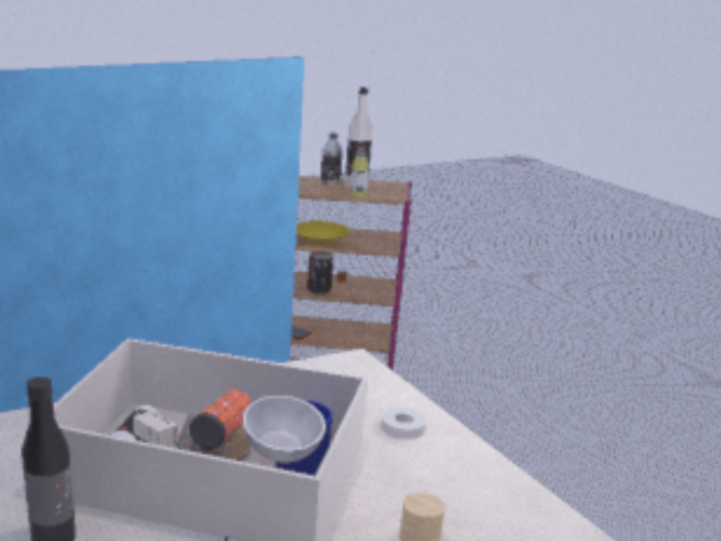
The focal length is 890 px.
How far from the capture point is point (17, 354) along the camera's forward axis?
170.5 centimetres

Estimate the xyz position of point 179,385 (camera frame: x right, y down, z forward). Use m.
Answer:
(-0.294, 0.186, 1.417)

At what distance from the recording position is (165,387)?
142.5 cm

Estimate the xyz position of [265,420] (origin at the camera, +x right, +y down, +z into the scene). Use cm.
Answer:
(-13.1, 21.0, 122.9)

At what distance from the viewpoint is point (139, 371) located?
142.5cm

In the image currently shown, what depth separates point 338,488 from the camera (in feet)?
4.010

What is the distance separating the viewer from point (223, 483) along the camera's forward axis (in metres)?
1.104

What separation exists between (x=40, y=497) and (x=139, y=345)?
1.327 feet

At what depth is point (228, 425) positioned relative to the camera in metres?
1.196

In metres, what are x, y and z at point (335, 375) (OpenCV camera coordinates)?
(-0.037, 0.161, 1.353)

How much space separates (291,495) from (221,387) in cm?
35.6

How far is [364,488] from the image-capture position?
1.277 m

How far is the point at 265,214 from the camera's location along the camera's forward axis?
1.902m

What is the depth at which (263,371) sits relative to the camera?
137.7cm
